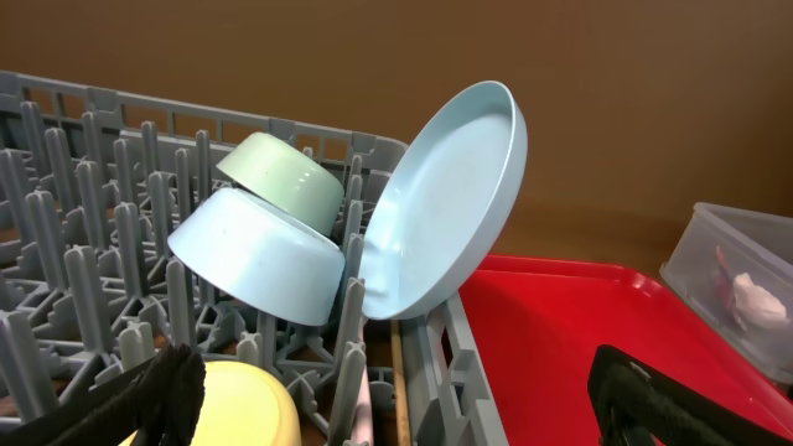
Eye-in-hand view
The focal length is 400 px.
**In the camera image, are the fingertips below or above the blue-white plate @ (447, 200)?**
below

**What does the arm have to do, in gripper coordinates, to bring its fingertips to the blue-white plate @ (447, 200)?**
39 mm to the right, 46 mm down, 211 mm forward

